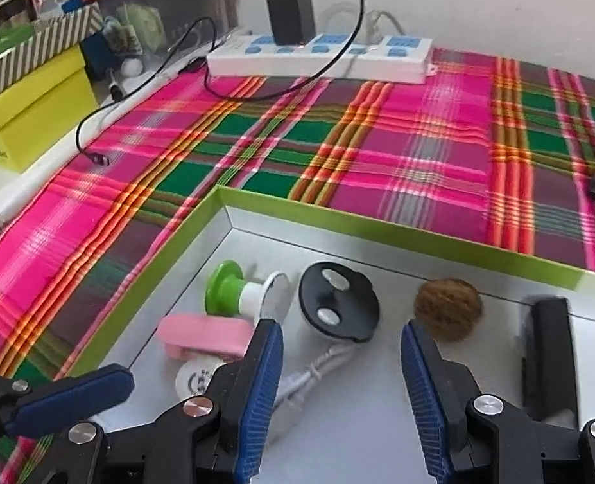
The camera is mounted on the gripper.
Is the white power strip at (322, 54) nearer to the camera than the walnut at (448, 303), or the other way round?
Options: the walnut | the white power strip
the walnut
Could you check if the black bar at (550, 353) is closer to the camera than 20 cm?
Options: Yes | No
Yes
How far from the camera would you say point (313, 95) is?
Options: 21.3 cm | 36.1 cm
36.1 cm
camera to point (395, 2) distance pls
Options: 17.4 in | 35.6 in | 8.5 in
17.4 in
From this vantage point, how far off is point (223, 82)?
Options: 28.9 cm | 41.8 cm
41.8 cm
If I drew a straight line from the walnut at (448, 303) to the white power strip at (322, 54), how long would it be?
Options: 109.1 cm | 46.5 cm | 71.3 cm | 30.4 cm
30.4 cm
